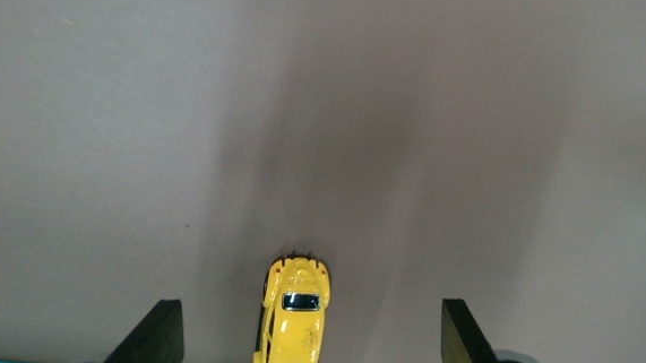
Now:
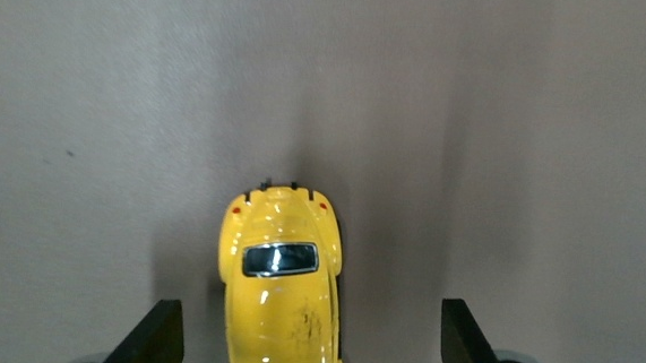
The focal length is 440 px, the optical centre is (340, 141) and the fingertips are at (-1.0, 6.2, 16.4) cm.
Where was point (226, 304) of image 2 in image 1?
[264, 320]
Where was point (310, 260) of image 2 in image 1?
[316, 304]
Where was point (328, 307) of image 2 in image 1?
[320, 329]
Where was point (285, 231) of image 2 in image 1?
[304, 287]
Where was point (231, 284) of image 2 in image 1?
[272, 311]
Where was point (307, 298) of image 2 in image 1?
[312, 324]
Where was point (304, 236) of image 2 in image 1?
[314, 291]
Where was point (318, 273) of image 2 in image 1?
[319, 311]
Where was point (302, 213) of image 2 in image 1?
[313, 276]
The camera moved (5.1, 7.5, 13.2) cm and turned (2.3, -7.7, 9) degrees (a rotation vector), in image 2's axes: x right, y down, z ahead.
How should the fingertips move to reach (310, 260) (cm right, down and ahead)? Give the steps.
Same point in image 1: (316, 304)
Lens distortion: small
With the camera's turn undone = (316, 304) rotated by (-2.3, 7.7, -9) degrees = (403, 322)
Parallax in x = 403 - 310 = 93 px
Pixels from centre = 403 - 340 = 63 px
Depth = (focal length * move right - pixels from centre * move ahead) / parallax = (440 * 5.1 - 63 * 13.2) / 93 = (2244 - 831.6) / 93 = 1412.4 / 93 = 15.2 cm
Right of the camera = (x - centre x) * depth / focal length = (310 - 340) * 15.2 / 440 = -1.0 cm
Down from the camera = (y - centre y) * depth / focal length = (260 - 141) * 15.2 / 440 = 4.1 cm
Offset = (right, down, depth) - fingertips = (-1.0, 4.1, 15.2) - (-1.0, 6.2, 16.4) = (0.0, -2.1, -1.2) cm
Would closing now pinch that exact spot? no
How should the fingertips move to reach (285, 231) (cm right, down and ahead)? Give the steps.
Same point in image 1: (304, 287)
Lens distortion: small
With the camera's turn undone = (304, 287) rotated by (-2.3, 7.7, -9) degrees = (388, 306)
Parallax in x = 388 - 285 = 103 px
Pixels from centre = 388 - 340 = 48 px
Depth = (focal length * move right - pixels from centre * move ahead) / parallax = (440 * 5.1 - 48 * 13.2) / 103 = (2244 - 633.6) / 103 = 1610.4 / 103 = 15.6 cm
Right of the camera = (x - centre x) * depth / focal length = (285 - 340) * 15.6 / 440 = -1.9 cm
Down from the camera = (y - centre y) * depth / focal length = (231 - 141) * 15.6 / 440 = 3.2 cm
Offset = (right, down, depth) - fingertips = (-1.9, 3.2, 15.6) - (-1.0, 6.2, 16.4) = (-0.9, -3.0, -0.8) cm
Would closing now pinch that exact spot? no
